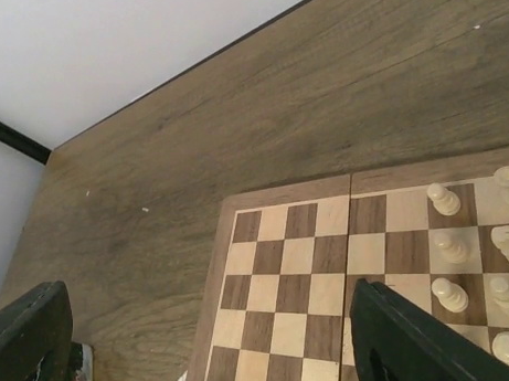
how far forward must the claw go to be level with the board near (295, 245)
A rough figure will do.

22 cm

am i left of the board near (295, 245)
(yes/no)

yes

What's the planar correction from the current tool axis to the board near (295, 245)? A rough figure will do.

right 7 cm, down 15 cm

